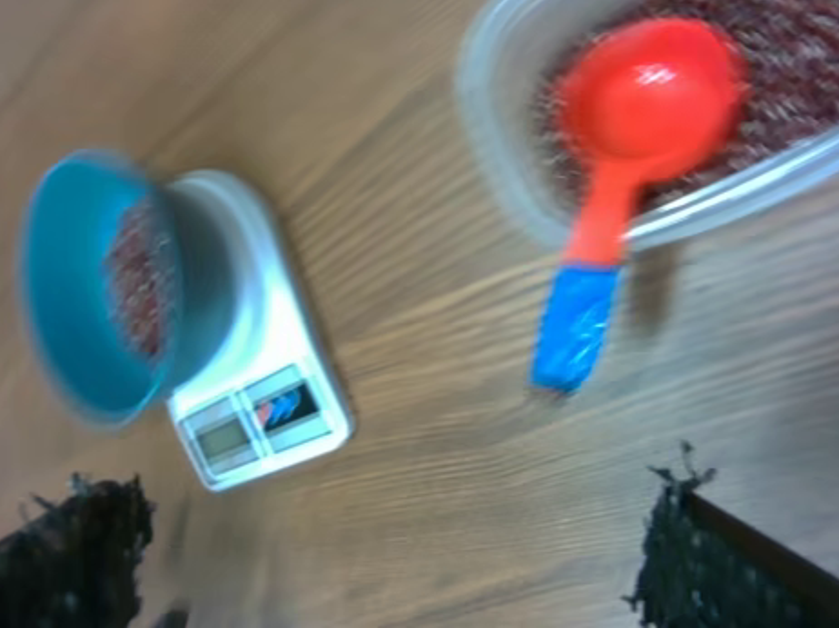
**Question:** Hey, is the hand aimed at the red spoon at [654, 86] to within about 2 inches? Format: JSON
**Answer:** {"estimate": false}

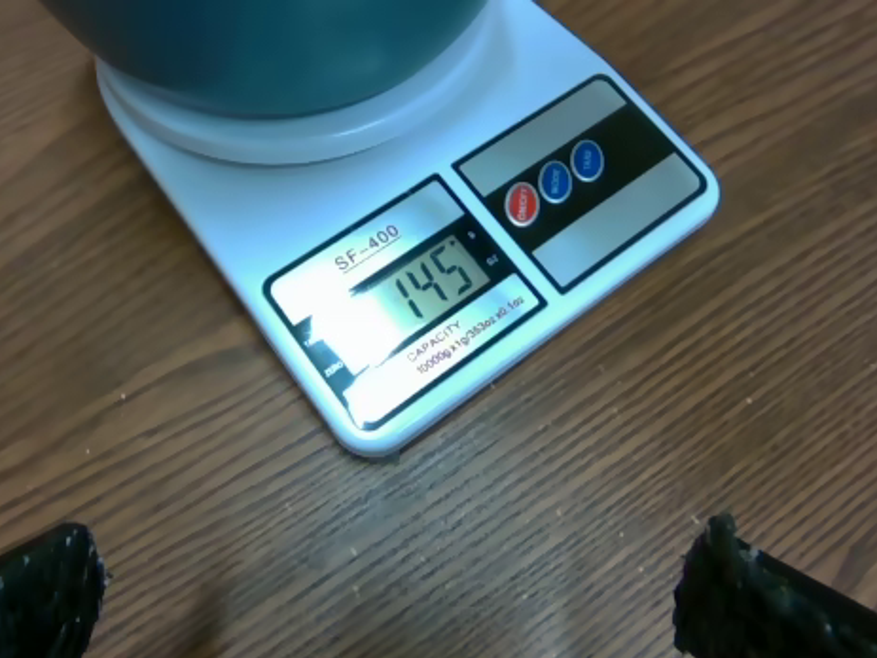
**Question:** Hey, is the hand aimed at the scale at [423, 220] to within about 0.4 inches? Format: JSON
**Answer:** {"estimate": false}

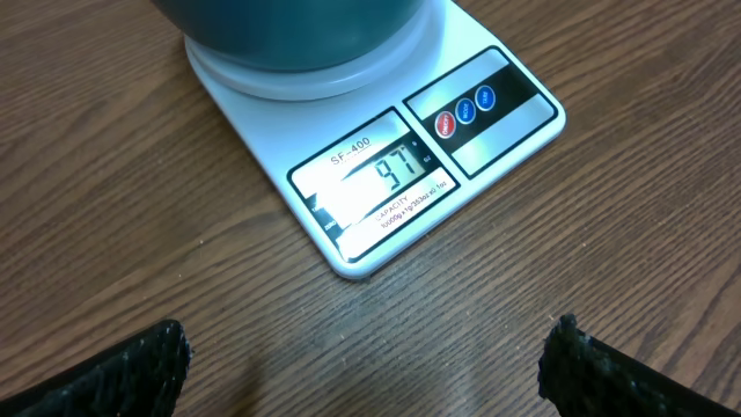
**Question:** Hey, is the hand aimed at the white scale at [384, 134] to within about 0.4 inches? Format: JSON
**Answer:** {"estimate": false}

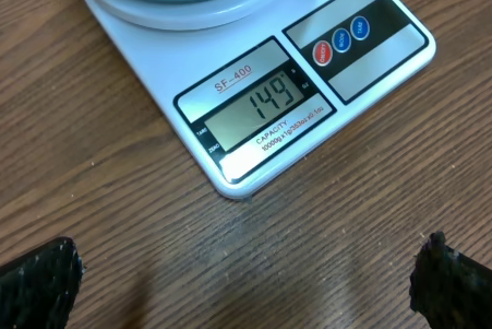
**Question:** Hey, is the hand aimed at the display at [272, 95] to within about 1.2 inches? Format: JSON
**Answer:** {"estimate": true}

